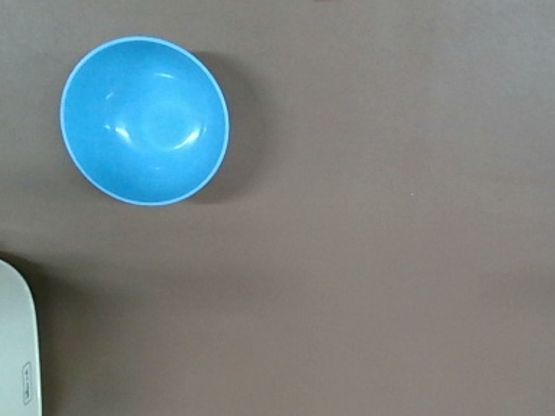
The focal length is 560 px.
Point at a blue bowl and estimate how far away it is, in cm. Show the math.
Position in the image: (145, 123)
Edges: (145, 36), (145, 204)
Apparent size = 204 - 36 = 168 px
Physical size ~ 13.6 cm
Depth = focal length * physical size / apparent size = 560 * 13.6 / 168 = 45.3 cm
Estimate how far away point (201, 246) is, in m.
0.537
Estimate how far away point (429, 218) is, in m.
0.535
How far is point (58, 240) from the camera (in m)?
0.532
